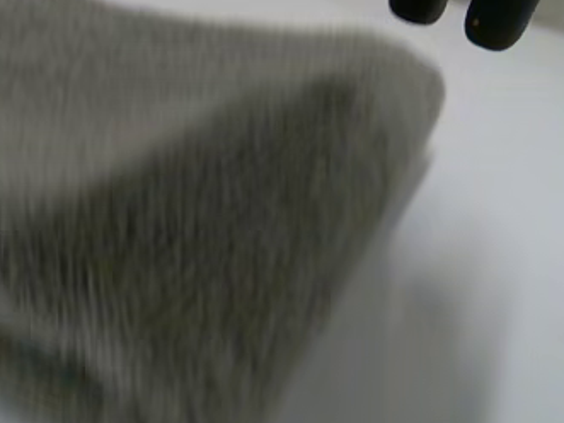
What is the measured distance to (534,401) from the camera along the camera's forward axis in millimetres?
321

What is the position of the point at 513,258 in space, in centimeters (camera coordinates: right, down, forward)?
(12.9, 2.6, 39.0)

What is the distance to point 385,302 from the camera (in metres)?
0.355

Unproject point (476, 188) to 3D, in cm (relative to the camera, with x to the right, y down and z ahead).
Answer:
(12.0, -1.4, 43.1)

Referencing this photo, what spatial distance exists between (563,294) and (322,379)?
148 millimetres

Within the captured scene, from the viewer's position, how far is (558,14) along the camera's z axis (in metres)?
0.619

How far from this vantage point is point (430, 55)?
54.6 centimetres

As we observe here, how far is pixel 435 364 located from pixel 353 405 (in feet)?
0.160

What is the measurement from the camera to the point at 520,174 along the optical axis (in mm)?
446

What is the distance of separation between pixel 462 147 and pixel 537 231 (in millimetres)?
80

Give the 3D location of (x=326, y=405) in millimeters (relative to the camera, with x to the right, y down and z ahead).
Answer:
(19, 86, 305)

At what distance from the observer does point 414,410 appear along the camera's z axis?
31.0 centimetres

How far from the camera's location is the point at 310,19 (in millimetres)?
569

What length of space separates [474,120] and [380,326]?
0.204m

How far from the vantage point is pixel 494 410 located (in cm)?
31.5

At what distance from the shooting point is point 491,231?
40.5 centimetres

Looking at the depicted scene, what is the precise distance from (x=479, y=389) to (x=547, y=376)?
0.036 m

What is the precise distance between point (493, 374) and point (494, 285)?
5.9 centimetres
